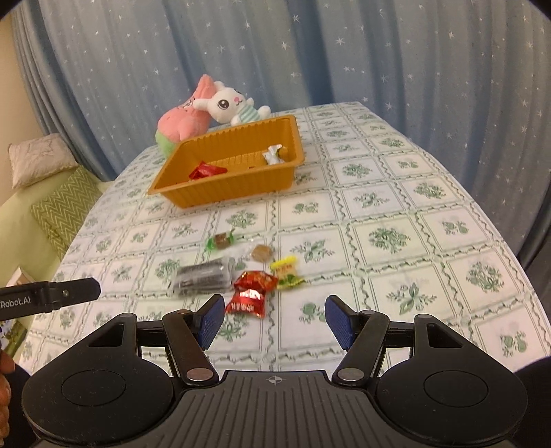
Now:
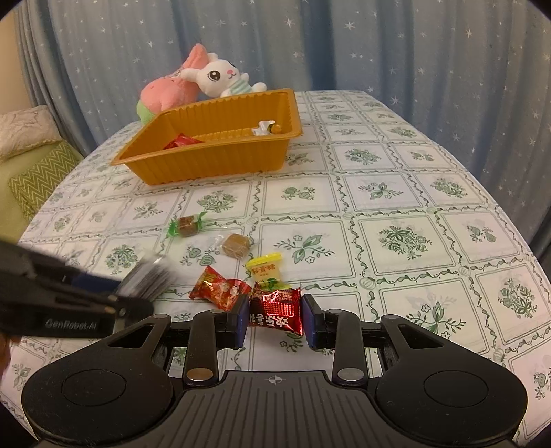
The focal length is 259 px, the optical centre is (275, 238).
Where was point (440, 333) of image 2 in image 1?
[415, 305]
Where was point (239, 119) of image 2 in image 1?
[250, 145]
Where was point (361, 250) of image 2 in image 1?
[354, 249]
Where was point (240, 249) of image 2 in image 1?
[265, 255]
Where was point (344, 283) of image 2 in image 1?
[342, 274]
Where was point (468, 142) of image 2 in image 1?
[460, 139]
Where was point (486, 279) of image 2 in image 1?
[456, 263]
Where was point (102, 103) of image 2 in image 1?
[115, 129]
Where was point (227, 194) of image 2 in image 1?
[249, 212]
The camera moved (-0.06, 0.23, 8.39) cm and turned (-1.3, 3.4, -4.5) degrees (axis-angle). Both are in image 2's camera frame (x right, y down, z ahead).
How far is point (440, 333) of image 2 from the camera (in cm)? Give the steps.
Match in image 1: (415, 305)
Lens distortion: too large to triangulate
Estimated depth ≈ 15.7 cm
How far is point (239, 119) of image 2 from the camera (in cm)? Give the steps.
Match in image 1: (250, 145)
Lens distortion: too large to triangulate
Estimated depth ≈ 44.9 cm
